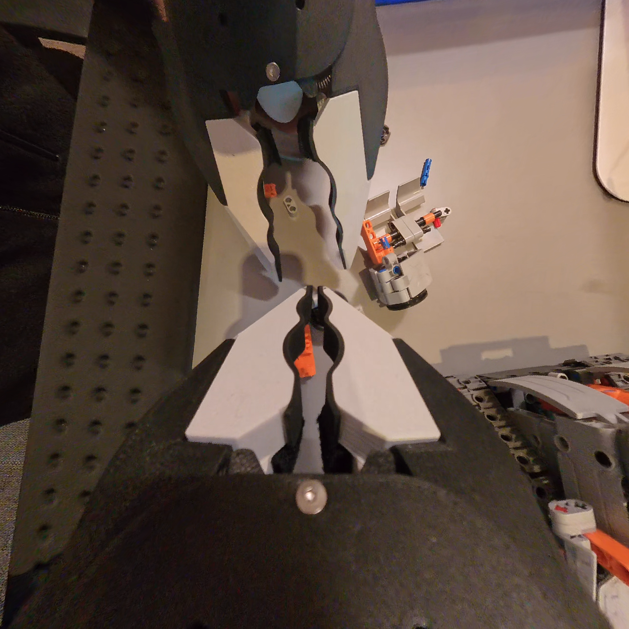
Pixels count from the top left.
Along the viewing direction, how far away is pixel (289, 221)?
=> Maybe 21.8 cm.
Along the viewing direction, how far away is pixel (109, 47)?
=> Maybe 20.5 cm.
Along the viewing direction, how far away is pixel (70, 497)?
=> Maybe 16.8 cm.
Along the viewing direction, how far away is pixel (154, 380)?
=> Maybe 18.0 cm.
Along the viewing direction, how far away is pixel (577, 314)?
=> Maybe 22.0 cm.
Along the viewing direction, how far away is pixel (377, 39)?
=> Maybe 11.1 cm.
